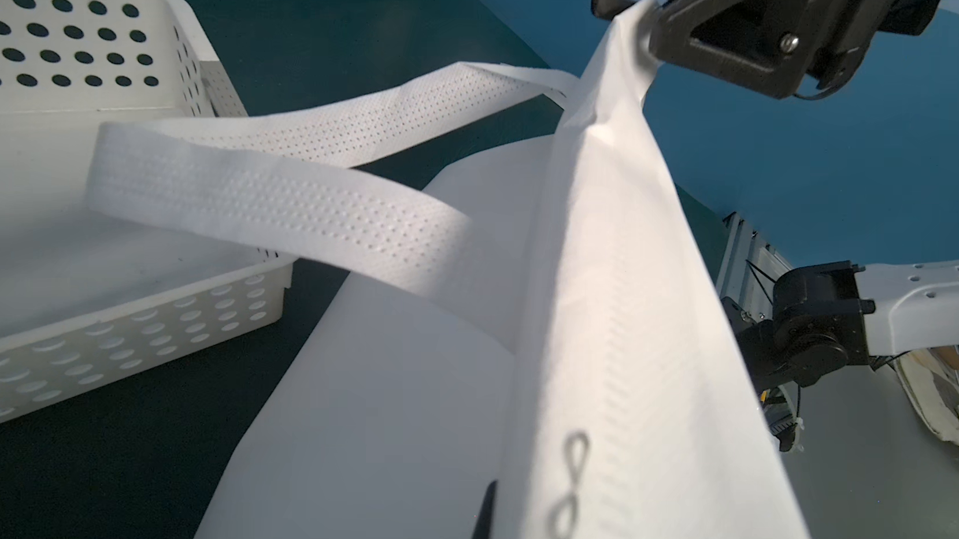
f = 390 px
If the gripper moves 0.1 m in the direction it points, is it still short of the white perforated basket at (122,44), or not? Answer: yes
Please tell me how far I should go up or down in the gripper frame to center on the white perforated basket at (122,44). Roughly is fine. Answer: Just 0.09 m up.
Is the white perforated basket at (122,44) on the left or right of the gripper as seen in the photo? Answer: Looks like left.
